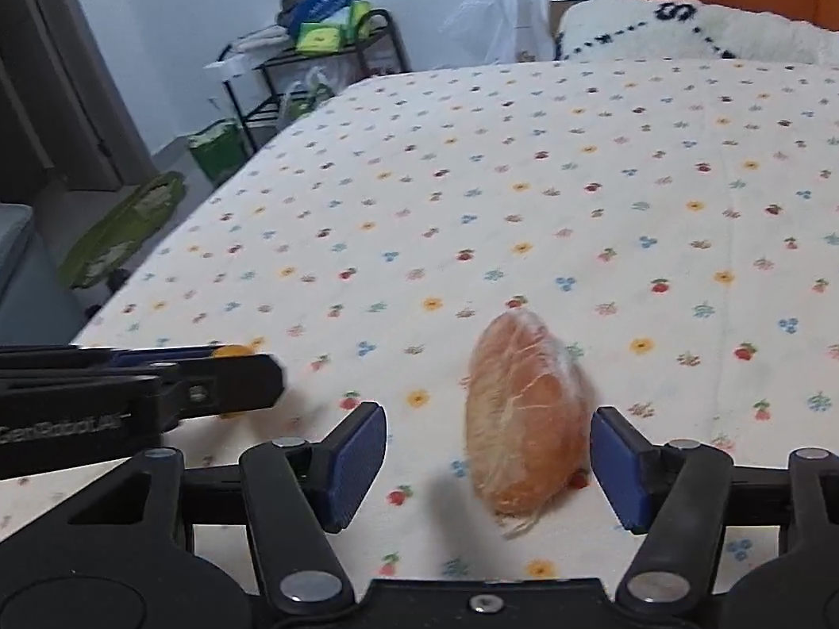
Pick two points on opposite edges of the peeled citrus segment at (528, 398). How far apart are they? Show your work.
Physical size ≈ 6.4 cm
Edges: (521, 525), (533, 313)
Size in the image = sqrt((533 - 521)^2 + (525 - 313)^2) = 212 px
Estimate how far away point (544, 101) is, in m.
0.376
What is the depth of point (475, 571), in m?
0.154
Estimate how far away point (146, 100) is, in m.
2.288
